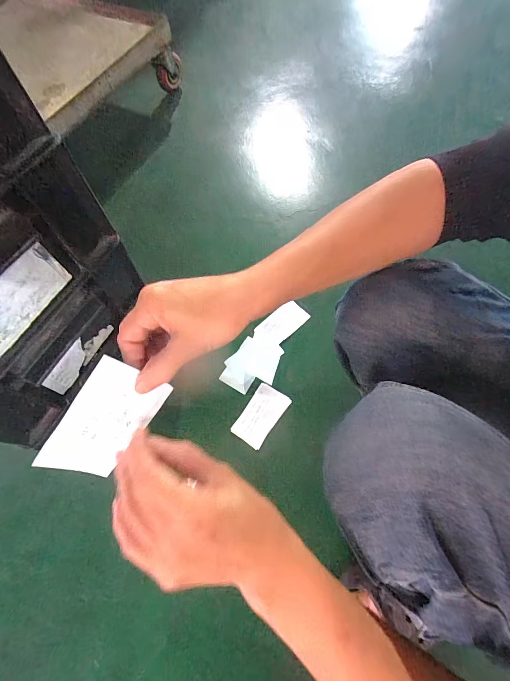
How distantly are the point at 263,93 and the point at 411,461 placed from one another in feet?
3.788

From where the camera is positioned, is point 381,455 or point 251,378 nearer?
point 381,455

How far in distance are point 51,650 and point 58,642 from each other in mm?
13

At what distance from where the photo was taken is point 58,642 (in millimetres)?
484

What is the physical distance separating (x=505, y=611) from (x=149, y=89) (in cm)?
124.7

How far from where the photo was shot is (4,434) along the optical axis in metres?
0.346

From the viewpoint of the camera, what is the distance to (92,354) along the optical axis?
1.373 ft

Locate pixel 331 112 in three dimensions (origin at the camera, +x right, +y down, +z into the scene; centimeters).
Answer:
(22.5, -66.6, 97.8)

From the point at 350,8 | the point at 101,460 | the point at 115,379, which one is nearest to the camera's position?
the point at 115,379

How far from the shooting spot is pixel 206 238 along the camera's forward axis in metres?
1.005

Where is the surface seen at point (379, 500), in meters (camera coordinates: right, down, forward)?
(0.079, 0.102, 0.213)

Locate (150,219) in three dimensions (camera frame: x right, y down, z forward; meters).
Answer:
(-0.289, -0.332, 0.919)

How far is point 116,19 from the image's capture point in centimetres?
93.8

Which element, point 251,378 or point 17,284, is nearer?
point 17,284

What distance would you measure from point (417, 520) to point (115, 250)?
1.205 feet

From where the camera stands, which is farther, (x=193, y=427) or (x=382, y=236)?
(x=193, y=427)

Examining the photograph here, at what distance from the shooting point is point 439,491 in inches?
7.71

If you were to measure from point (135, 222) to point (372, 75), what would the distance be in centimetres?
87.0

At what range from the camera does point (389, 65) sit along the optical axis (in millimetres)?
1051

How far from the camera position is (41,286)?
12.18 inches

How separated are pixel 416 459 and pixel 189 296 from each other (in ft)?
0.585

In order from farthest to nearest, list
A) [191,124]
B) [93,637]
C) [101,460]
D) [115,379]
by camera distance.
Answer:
[191,124] → [93,637] → [101,460] → [115,379]

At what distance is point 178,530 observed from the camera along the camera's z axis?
0.186m
